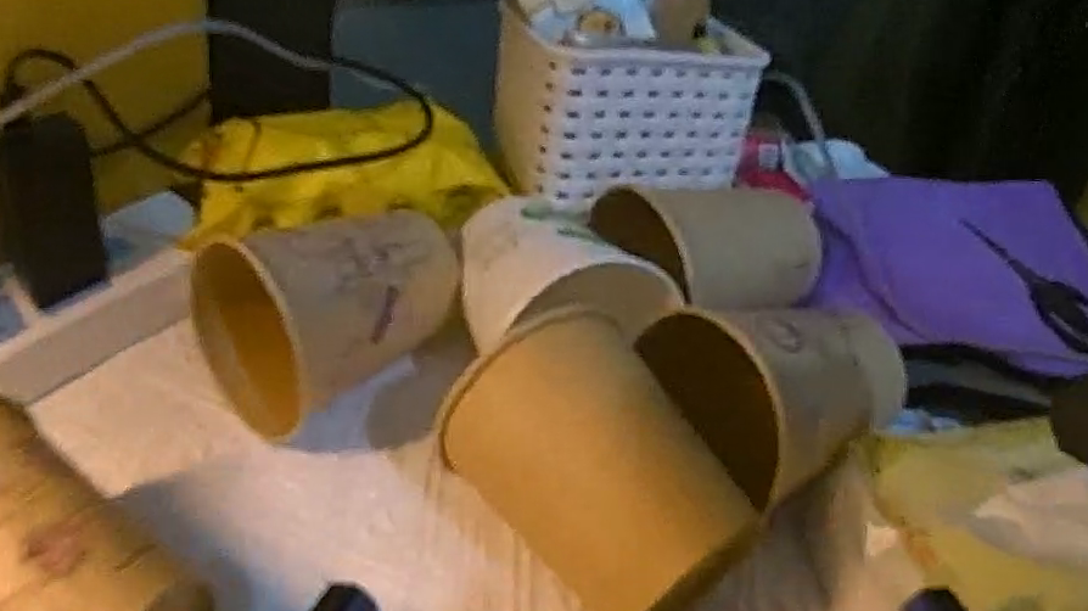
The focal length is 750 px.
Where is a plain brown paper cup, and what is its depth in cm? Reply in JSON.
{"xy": [560, 424], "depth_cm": 20.0}
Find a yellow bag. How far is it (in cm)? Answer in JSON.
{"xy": [1074, 572], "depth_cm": 17.7}
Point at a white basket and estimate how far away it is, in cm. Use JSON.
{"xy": [587, 122], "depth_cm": 28.4}
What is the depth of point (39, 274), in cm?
22.0
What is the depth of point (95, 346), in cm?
24.4
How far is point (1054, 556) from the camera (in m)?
0.18
